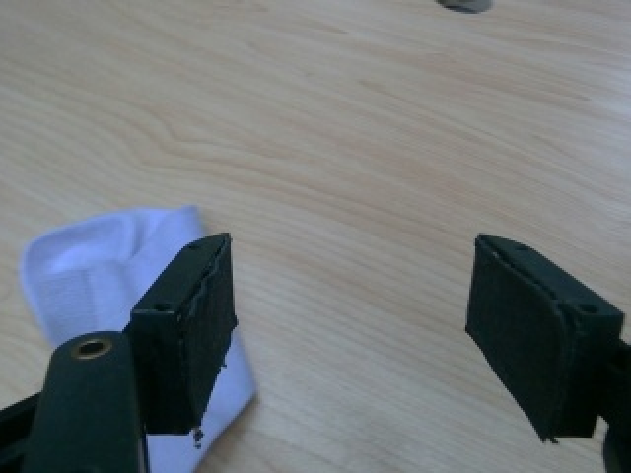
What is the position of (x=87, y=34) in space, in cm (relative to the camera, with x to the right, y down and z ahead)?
(-16.8, -15.0, 31.4)

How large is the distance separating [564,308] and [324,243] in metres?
0.142

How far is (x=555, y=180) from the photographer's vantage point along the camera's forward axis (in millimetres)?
235

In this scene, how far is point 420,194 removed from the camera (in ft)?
0.742

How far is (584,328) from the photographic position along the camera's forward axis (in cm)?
6.6

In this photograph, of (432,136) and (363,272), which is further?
(432,136)

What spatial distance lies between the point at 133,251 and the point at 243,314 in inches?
2.32

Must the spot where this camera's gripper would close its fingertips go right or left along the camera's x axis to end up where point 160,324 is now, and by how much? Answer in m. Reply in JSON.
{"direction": "left", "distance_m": 0.033}

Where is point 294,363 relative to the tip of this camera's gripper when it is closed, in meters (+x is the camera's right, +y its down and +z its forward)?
(-0.017, 0.044, 0.058)

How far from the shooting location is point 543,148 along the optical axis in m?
0.250

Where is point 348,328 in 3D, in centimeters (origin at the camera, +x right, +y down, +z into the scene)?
(1.4, 3.8, 18.0)

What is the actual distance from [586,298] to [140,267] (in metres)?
0.165

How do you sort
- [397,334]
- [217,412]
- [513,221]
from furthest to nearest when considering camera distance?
[513,221]
[397,334]
[217,412]

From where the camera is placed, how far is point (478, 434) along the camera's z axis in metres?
0.156

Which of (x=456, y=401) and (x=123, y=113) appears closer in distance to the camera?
(x=456, y=401)

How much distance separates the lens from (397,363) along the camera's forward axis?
6.75 inches

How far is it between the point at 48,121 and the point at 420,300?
0.782 ft

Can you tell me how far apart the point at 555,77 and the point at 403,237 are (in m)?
0.186

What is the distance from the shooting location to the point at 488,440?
0.508 feet

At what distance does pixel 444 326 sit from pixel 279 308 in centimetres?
7.1

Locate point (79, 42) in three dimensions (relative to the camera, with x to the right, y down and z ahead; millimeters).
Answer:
(-171, -141, 308)

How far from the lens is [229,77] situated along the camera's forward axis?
0.935 ft

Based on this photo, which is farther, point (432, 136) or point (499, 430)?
point (432, 136)

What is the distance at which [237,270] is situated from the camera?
19.6 centimetres

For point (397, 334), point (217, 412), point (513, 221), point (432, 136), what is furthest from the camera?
point (432, 136)

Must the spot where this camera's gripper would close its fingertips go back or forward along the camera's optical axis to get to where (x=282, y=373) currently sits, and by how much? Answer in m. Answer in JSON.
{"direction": "forward", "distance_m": 0.056}

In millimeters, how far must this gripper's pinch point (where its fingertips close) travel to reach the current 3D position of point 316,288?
81
